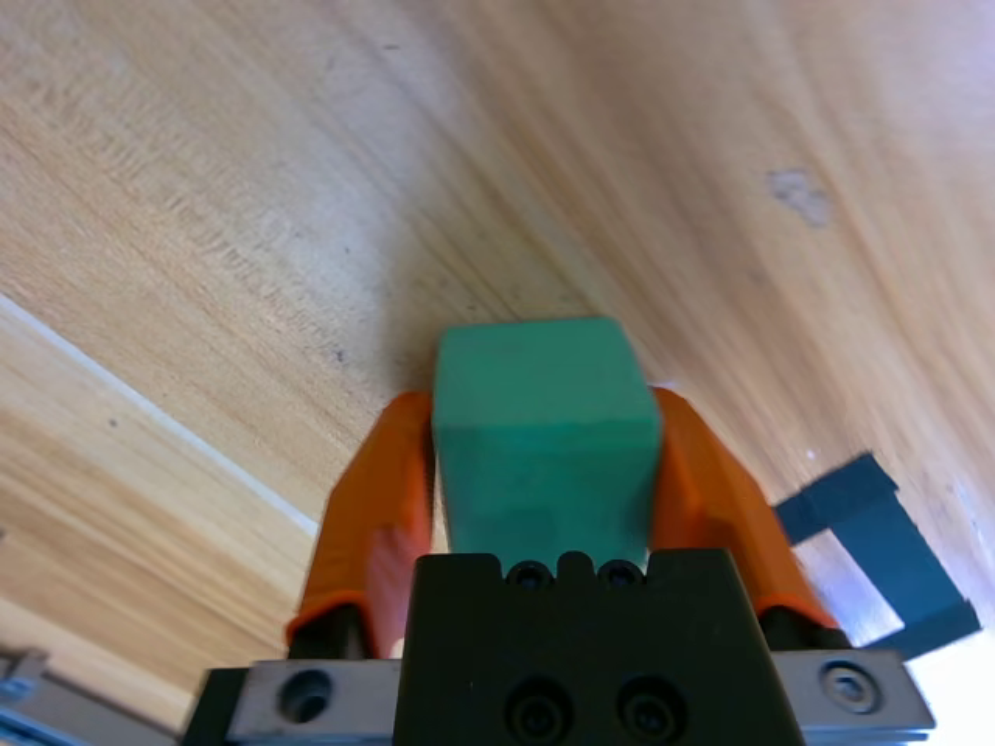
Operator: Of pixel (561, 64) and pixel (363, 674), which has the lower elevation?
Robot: Pixel (561, 64).
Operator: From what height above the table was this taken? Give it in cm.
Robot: 13 centimetres.
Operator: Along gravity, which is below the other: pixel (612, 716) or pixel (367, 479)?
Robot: Pixel (367, 479).
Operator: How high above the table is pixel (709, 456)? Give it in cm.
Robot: 5 centimetres.
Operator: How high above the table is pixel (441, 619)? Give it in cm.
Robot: 8 centimetres.
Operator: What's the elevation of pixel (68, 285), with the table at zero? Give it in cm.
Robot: 0 centimetres.
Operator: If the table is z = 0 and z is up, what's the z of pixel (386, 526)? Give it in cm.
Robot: 6 centimetres.
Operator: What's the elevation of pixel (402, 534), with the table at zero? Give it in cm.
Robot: 6 centimetres.
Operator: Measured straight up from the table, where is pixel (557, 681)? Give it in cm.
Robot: 9 centimetres.
